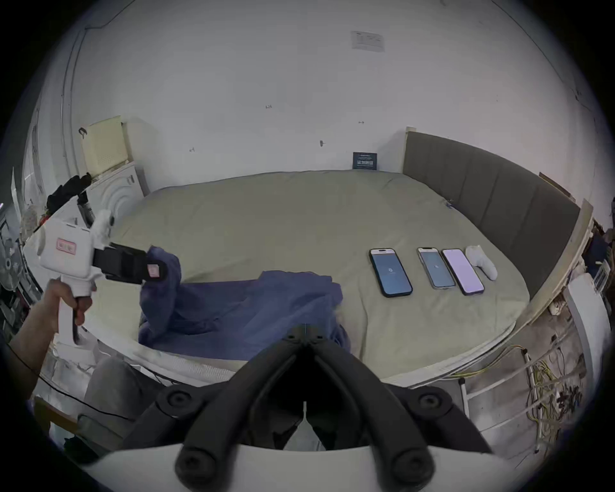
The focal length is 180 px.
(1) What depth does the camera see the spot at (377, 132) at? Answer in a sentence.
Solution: The spot at (377, 132) is at a depth of 1035 mm.
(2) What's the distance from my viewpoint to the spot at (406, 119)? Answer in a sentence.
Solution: The camera is separated from the spot at (406, 119) by 952 mm.
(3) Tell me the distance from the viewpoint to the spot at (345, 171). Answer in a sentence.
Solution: Seen from the camera, the spot at (345, 171) lies at a depth of 1108 mm.
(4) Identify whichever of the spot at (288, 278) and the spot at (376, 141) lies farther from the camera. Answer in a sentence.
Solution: Between the spot at (288, 278) and the spot at (376, 141), the greater distance from the camera belongs to the spot at (376, 141).
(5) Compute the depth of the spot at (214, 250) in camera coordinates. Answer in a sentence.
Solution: The spot at (214, 250) appears at a camera distance of 485 mm.
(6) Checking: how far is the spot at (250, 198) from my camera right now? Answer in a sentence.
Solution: The depth of the spot at (250, 198) is 778 mm.
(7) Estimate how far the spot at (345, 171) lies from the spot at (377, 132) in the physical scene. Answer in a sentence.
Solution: Taking depth into account, the spot at (377, 132) and the spot at (345, 171) are 387 mm apart.
